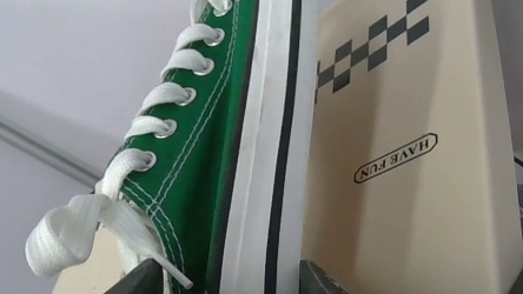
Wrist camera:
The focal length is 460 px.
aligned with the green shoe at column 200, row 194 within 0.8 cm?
No
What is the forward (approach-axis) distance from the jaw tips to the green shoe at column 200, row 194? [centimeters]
1.8 cm or so.
